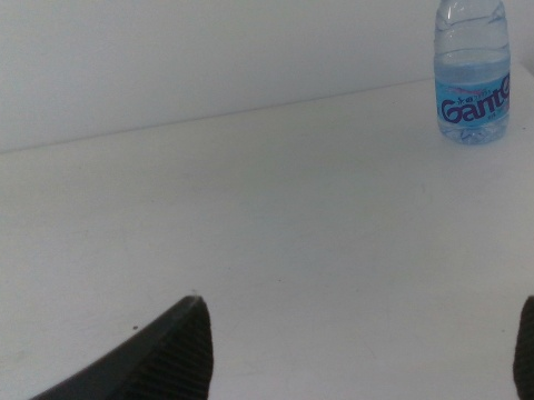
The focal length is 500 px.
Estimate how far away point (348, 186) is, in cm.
44.5
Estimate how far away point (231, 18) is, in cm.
57.6
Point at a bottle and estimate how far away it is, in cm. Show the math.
Position in the image: (472, 45)
Edge pixels: (434, 72), (508, 72)
Size in pixels = 508 − 434 = 74 px
Real size ≈ 6.3 cm
Distance = focal length × real size / size in pixels = 500 × 6.3 / 74 = 42.6 cm
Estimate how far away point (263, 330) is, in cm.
32.2
